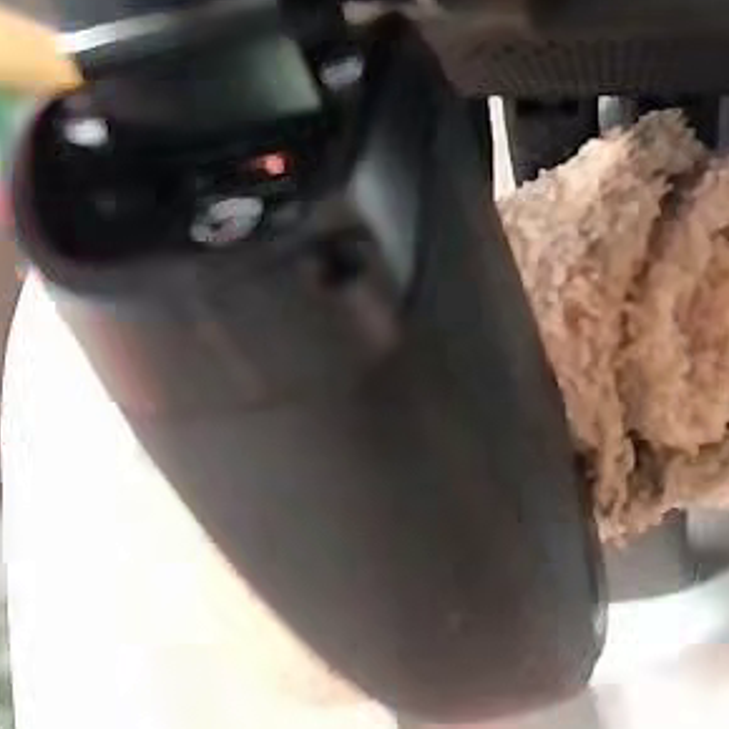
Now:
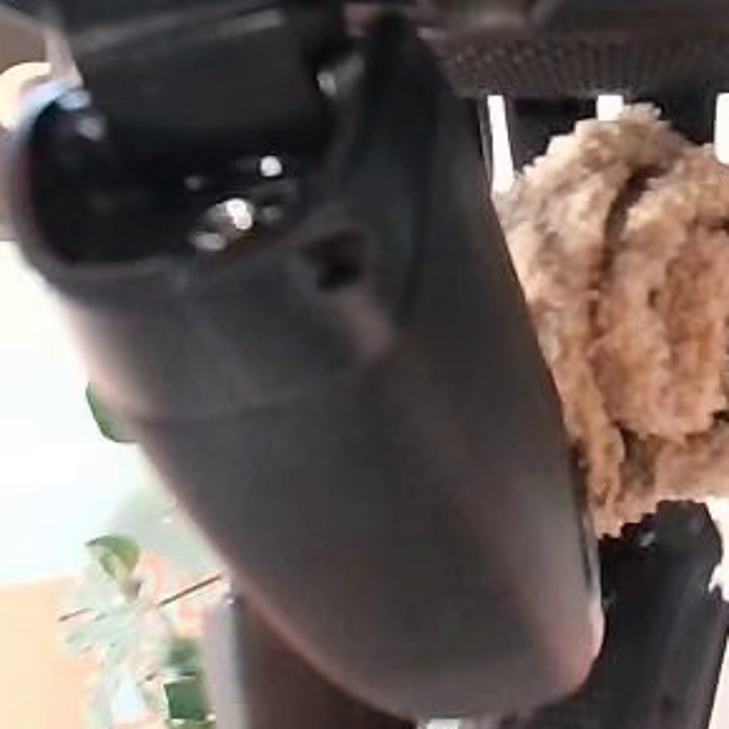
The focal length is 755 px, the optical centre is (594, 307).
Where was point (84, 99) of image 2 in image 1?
on the gripper
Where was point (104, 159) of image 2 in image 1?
on the gripper
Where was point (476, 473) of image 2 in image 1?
on the gripper
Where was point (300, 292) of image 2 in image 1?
on the gripper
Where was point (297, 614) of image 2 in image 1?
on the gripper
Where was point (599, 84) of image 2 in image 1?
on the gripper
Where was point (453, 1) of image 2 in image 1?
on the gripper
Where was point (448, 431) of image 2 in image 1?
on the gripper
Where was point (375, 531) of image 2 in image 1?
on the gripper
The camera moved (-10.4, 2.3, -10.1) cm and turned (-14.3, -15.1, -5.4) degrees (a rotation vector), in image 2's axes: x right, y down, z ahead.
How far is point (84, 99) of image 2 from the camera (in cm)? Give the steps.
In image 1: it moves with the camera, so can't triangulate
Depth by eye ≈ 5.7 cm
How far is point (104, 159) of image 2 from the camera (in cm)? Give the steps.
In image 1: it moves with the camera, so can't triangulate
Depth by eye ≈ 5.6 cm
